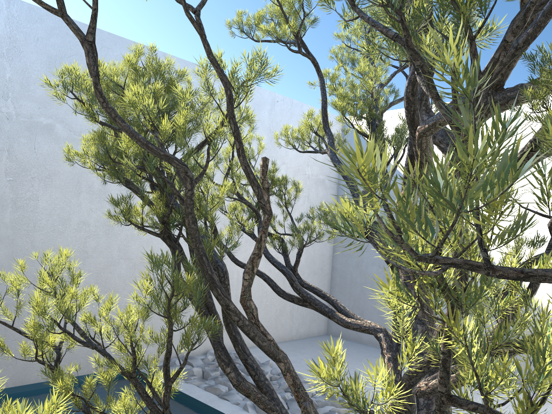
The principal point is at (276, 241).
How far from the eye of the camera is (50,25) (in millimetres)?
3485

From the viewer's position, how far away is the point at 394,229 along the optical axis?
0.32m

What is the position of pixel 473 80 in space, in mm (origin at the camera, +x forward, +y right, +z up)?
(328, 136, 111)

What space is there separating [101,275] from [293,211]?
7.72 ft

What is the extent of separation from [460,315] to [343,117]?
195cm

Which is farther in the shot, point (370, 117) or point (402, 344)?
point (370, 117)

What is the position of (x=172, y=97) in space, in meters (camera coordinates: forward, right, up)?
(1.33, -0.29, 0.40)

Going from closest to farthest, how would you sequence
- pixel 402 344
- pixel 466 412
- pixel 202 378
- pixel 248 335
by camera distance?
1. pixel 402 344
2. pixel 248 335
3. pixel 466 412
4. pixel 202 378

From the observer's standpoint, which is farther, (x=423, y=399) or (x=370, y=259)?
(x=370, y=259)

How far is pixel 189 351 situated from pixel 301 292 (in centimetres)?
91

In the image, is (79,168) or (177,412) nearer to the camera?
(177,412)

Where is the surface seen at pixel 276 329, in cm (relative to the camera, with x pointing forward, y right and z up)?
(540, 0, -100)

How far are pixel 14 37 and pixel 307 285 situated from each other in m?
2.84

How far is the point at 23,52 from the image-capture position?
337cm

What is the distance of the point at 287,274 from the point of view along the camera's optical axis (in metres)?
1.89

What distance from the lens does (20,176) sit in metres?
3.41

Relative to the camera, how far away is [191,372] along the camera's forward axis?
400 centimetres

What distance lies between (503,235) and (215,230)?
61.5 inches

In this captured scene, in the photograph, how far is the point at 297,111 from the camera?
17.8 ft

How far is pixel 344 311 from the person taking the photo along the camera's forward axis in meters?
1.95

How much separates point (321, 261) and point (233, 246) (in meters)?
4.65

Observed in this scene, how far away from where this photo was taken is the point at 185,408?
11.2ft

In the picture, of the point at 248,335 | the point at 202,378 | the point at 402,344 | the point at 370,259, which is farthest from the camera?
the point at 370,259
